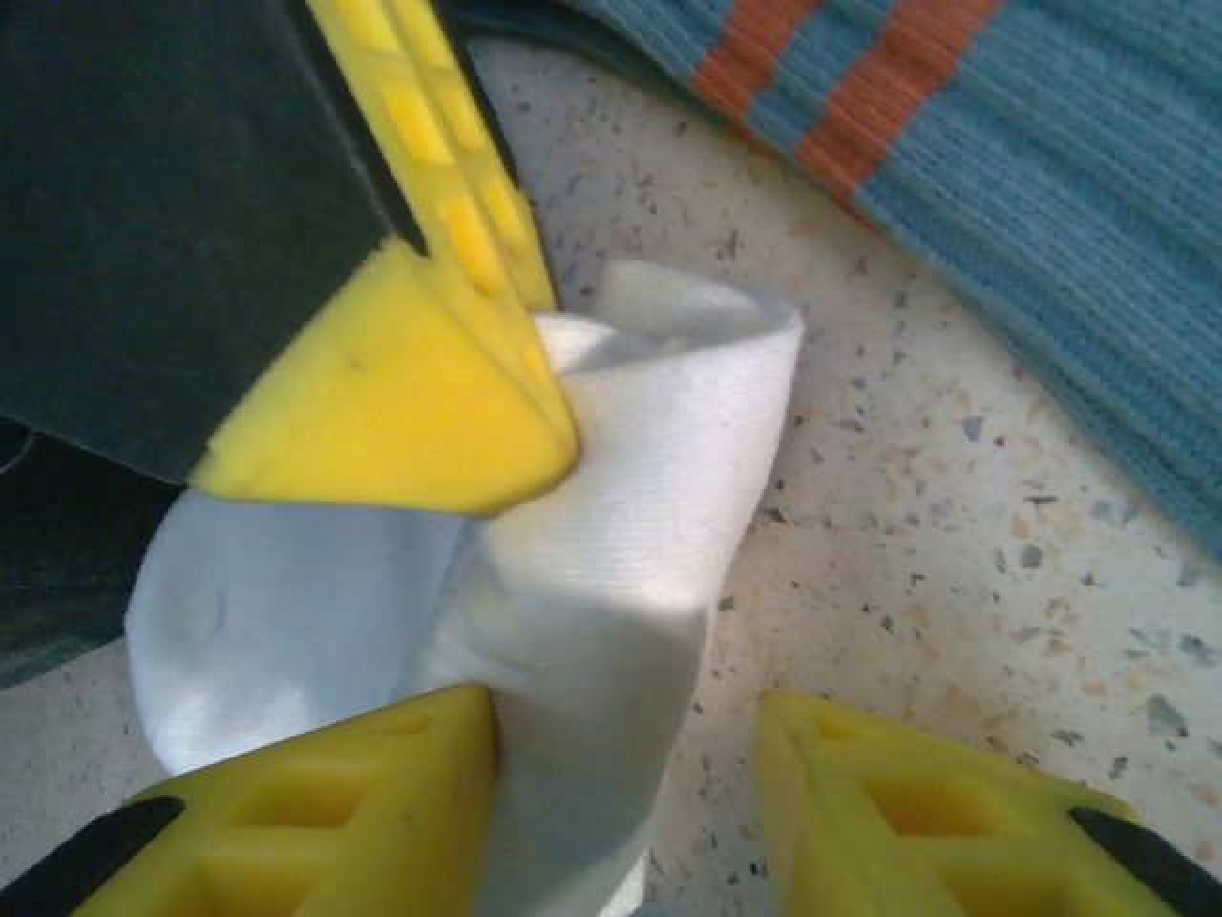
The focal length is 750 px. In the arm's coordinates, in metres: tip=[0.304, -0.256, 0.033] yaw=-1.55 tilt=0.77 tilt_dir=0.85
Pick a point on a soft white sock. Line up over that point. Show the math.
Soft white sock: at (281, 621)
Spot straight below the gripper: (620, 730)
Gap right in the image ~ -0.094 m
Gap up in the image ~ 0.001 m
Image right, in the arm's axes = (cos(yaw), sin(yaw)) = (cos(-1.55), sin(-1.55)) = (0.021, -1.000)
Image up, in the arm's axes = (-sin(yaw), cos(yaw)) = (1.000, 0.021)
Move = gap right * image right + gap up * image up = -0.094 * (0.021, -1.000) + 0.001 * (1.000, 0.021) = (-0.001, 0.094) m
Target = tip + move = (0.304, -0.256) + (-0.001, 0.094) = (0.303, -0.162) m
Length of the move = sqrt((-0.001)**2 + 0.094**2) = 0.094 m
Lined up to begin with (within 0.02 m)? 0.094 >= 0.02, so no
